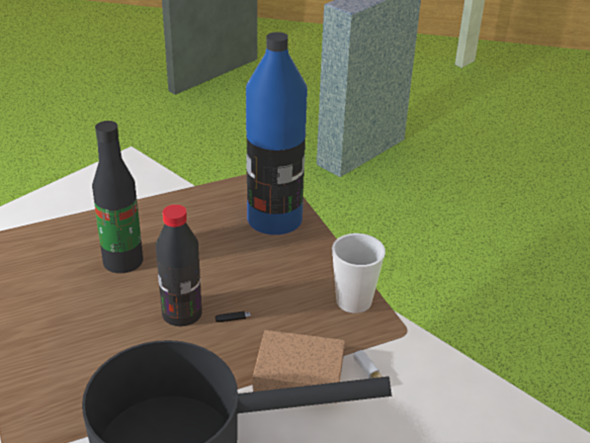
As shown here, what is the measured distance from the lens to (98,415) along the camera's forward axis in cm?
96.8

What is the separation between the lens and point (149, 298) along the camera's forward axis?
3.893ft

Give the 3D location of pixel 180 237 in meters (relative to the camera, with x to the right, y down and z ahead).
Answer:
(-0.145, 0.021, 1.065)

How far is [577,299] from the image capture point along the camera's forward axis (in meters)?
2.235

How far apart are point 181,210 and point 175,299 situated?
0.128 m

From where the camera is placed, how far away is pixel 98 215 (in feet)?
3.854

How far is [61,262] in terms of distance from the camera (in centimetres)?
124.3

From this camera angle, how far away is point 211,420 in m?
1.011

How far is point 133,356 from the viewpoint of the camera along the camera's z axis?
0.985 metres

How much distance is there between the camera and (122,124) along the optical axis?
289.4 cm

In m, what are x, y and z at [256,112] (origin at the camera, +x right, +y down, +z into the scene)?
(-0.055, -0.154, 1.190)

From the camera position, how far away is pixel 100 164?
3.727 feet

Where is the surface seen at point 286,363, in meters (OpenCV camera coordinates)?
(-0.011, 0.177, 1.056)

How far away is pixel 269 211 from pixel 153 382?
362 mm

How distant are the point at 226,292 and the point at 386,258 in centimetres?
119.9

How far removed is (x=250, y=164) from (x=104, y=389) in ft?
1.405

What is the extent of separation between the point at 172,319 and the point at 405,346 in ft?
1.031
